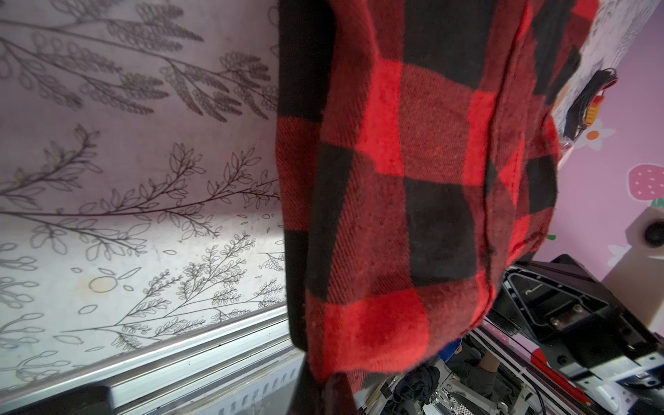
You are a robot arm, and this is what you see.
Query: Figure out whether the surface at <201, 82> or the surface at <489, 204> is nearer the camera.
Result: The surface at <201, 82>
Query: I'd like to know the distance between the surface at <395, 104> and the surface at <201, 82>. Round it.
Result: 7 cm
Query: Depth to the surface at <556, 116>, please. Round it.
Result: 37 cm
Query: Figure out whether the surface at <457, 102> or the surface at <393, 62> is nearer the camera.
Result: The surface at <393, 62>
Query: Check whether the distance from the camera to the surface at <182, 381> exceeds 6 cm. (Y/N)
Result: Y
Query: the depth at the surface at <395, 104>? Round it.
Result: 9 cm
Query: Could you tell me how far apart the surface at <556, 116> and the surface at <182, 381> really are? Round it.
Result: 54 cm
